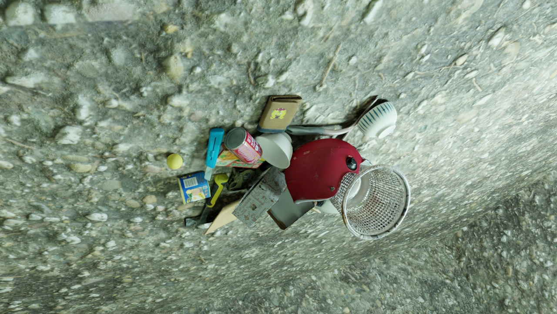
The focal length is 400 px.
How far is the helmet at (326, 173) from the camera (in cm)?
112.1
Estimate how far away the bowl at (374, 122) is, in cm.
113.8
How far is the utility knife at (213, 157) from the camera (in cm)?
105.5
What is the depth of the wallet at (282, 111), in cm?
99.7
